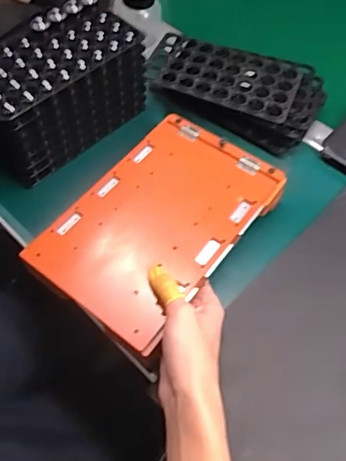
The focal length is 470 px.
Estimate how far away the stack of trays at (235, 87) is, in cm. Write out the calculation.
Edges: (159, 42), (315, 120)
Actual size ≈ 23.6 cm
Apparent size = √((315 − 159)² + (120 − 42)²) = 174 px
Distance from the camera = focal length × actual size ÷ apparent size = 470 × 23.6 ÷ 174 = 63.7 cm
